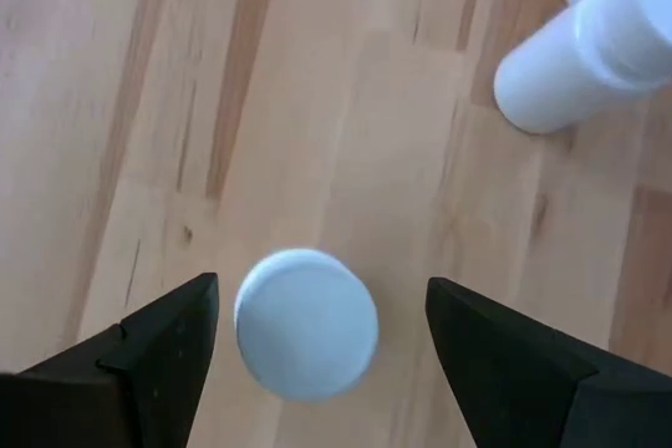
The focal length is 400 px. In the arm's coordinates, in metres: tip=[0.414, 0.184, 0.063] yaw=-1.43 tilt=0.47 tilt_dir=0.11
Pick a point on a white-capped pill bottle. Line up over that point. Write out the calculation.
White-capped pill bottle: at (305, 325)
Going straight down, the gripper lands at: (330, 298)
Offset right in the picture ≈ -0.008 m
Offset up in the picture ≈ -0.006 m
Picture right, in the arm's axes = (cos(yaw), sin(yaw)) = (cos(-1.43), sin(-1.43)) = (0.140, -0.990)
Picture up, in the arm's axes = (-sin(yaw), cos(yaw)) = (0.990, 0.140)
Move = offset right × picture right + offset up × picture up = -0.008 × (0.140, -0.990) + (-0.006) × (0.990, 0.140) = (-0.007, 0.007) m
Goal = tip + move = (0.414, 0.184) + (-0.007, 0.007) = (0.407, 0.191) m
Length of the move = √((-0.007)² + 0.007²) = 0.010 m
Lined up before moving (within 0.02 m)? 0.010 < 0.02, so yes
